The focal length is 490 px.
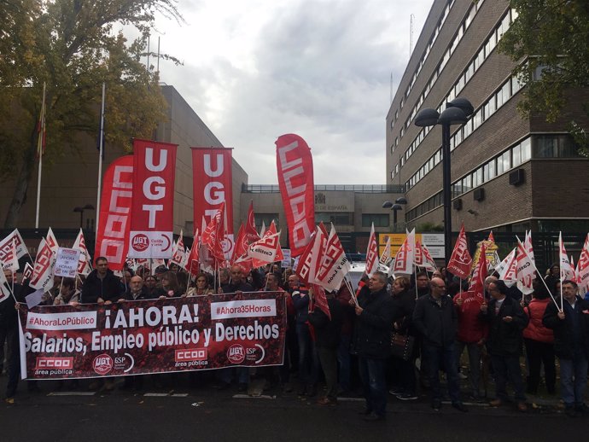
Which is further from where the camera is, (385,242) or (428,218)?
(428,218)

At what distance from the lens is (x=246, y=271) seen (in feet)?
30.6

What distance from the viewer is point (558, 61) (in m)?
13.2

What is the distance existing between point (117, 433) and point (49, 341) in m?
2.48

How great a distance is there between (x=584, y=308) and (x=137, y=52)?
23.7m

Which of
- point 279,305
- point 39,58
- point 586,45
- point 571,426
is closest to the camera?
point 571,426

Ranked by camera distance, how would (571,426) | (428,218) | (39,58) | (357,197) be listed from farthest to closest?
1. (357,197)
2. (428,218)
3. (39,58)
4. (571,426)

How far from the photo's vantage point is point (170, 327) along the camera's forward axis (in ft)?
23.7

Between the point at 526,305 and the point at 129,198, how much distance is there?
774 cm

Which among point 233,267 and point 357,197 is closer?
point 233,267

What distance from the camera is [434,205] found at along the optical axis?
126ft

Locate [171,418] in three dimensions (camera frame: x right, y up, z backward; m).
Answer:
(-1.49, -2.39, -5.94)

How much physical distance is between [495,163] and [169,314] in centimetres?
2149

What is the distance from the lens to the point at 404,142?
52.6 m

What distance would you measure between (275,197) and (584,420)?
51.8 m

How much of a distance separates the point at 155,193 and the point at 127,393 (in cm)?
395

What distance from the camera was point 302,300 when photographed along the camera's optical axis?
282 inches

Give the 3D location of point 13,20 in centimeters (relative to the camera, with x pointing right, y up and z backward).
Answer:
(-1048, 746, -1833)

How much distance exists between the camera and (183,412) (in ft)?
20.3

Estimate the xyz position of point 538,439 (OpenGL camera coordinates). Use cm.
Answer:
(267, -239, -539)

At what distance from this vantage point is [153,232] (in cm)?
938

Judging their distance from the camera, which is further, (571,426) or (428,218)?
(428,218)

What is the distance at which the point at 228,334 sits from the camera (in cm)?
723
